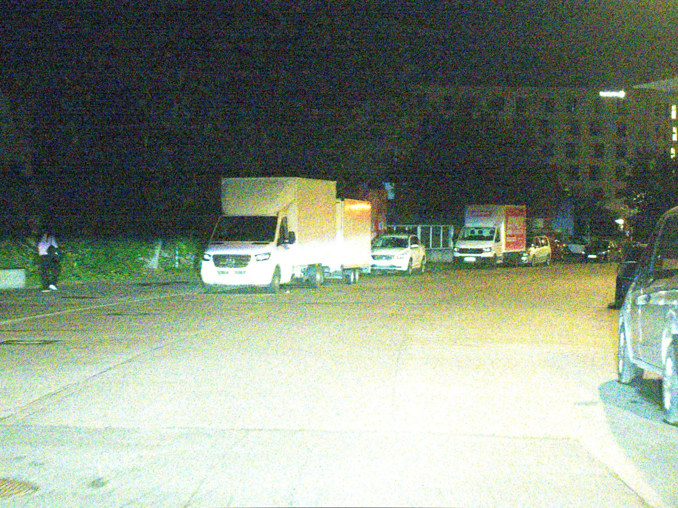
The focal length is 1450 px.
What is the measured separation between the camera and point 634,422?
43.3ft

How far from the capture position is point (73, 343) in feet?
70.3

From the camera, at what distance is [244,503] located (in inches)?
339

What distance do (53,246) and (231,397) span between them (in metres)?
23.3

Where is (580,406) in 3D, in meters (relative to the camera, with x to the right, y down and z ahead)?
(2.39, 1.50, 14.34)

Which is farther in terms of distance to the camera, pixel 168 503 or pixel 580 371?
pixel 580 371

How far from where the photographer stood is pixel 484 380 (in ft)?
53.9

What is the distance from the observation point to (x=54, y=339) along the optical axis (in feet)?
73.3

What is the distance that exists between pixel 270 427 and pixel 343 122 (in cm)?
4595

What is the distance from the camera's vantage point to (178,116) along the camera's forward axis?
4167 centimetres

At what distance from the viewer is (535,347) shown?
2215 cm

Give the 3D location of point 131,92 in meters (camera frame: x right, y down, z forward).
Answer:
(-5.95, -4.59, 41.51)

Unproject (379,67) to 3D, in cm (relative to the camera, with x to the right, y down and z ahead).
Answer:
(158, -715, 5613)

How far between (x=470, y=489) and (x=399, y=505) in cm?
77

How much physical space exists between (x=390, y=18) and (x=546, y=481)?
5140cm

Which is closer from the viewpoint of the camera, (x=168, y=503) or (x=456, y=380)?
(x=168, y=503)

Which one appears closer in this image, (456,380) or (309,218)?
(456,380)

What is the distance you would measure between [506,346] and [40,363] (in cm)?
733

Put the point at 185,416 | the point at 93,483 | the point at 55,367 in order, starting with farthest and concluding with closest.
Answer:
the point at 55,367
the point at 185,416
the point at 93,483

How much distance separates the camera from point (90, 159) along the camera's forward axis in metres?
46.2

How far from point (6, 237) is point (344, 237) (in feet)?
33.7

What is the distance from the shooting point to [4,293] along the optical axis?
37.5 m

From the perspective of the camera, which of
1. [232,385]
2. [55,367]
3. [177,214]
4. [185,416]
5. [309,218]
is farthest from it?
[177,214]
